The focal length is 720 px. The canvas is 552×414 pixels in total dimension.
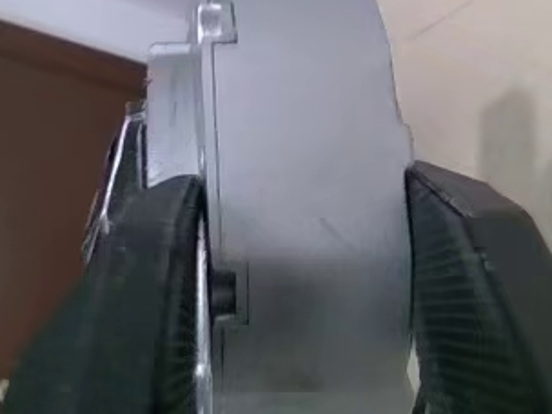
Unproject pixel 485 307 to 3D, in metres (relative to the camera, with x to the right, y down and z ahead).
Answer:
(0.020, 0.009, 0.071)

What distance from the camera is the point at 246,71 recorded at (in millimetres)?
97

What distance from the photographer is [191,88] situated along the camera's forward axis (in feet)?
0.34

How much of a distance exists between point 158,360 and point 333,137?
0.138ft

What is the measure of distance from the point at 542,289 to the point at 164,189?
0.143ft

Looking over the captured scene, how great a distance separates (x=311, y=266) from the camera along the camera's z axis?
3.58 inches

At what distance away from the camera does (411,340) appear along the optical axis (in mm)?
99

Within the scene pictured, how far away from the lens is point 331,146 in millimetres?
94

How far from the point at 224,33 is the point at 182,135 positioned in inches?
0.63

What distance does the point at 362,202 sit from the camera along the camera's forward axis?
0.303 ft

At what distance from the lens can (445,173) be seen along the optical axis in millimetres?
92

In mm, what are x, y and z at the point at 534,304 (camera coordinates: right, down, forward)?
(24, 9, 70)

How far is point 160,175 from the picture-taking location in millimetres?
105

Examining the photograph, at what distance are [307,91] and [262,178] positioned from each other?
1.4 cm

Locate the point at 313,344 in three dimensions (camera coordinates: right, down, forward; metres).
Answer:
(0.005, 0.017, 0.095)

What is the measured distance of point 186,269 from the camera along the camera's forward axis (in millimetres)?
76
